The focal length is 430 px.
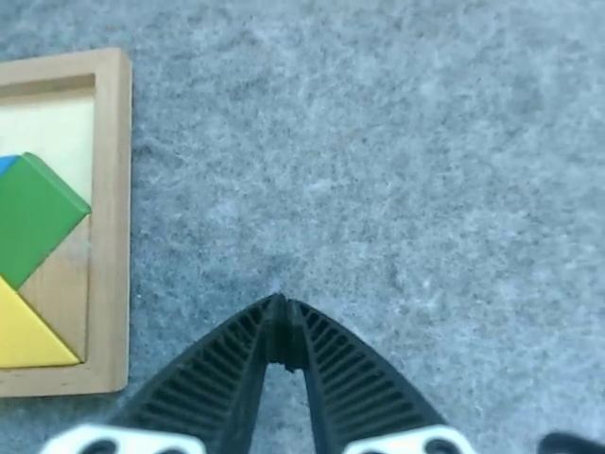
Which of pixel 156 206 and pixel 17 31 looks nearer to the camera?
pixel 156 206

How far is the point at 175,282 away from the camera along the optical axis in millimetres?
146

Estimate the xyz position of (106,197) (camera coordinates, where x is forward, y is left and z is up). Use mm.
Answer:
(145, 70, 10)

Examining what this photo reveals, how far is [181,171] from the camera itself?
0.153 m

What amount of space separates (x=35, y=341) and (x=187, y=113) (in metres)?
0.092

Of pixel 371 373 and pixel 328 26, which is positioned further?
pixel 328 26

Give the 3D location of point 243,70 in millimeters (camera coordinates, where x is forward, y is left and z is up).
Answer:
(158, 26, 58)

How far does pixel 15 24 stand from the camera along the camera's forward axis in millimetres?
173

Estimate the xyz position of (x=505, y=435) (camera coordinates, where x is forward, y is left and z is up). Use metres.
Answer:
(0.127, -0.057, -0.062)

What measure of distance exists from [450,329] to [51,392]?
5.00 inches

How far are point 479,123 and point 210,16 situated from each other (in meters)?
0.108

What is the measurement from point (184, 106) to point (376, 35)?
7.5 centimetres

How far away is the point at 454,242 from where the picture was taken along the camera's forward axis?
139mm

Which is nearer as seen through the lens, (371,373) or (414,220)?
(371,373)

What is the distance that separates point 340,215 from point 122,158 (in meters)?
0.080

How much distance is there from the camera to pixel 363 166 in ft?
0.480

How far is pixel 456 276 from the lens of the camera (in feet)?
0.449

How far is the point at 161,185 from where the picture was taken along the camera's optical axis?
153 millimetres

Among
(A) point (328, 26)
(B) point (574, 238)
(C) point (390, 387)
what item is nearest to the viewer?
(C) point (390, 387)

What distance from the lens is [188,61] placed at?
6.34 inches

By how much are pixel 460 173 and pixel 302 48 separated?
73 mm

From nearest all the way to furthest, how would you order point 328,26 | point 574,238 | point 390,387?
1. point 390,387
2. point 574,238
3. point 328,26

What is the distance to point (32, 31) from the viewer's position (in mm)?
171
